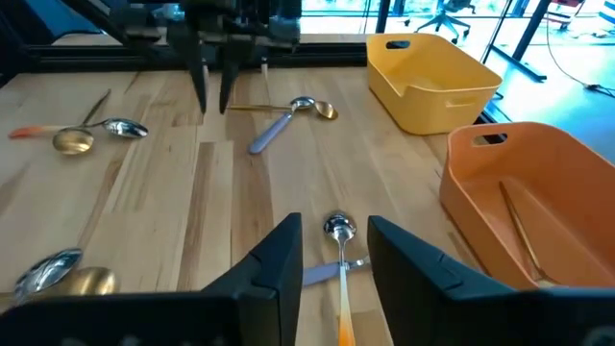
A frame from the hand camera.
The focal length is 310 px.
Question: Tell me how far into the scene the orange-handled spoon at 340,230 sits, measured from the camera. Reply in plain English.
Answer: The camera sees the orange-handled spoon at 340,230 at a depth of 31.3 cm.

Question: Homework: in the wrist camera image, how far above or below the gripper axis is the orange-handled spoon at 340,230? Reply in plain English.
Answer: The tool-frame vertical offset from the gripper line to the orange-handled spoon at 340,230 comes out to 10.8 cm down.

